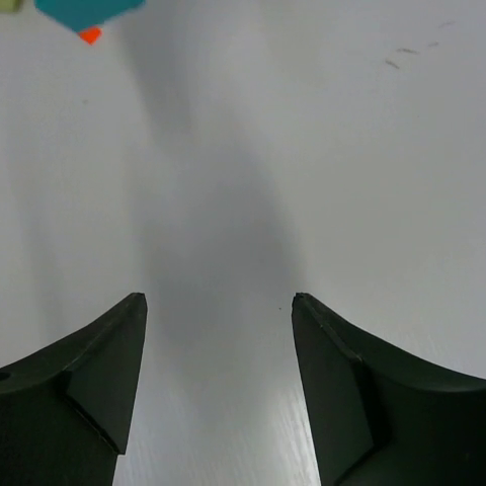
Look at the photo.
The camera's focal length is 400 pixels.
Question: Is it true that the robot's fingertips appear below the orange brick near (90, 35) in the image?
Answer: yes

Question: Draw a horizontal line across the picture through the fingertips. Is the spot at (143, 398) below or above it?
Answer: below

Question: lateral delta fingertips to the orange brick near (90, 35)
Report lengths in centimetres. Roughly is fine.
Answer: 12cm left

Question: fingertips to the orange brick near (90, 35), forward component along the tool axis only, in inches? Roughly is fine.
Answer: 12in

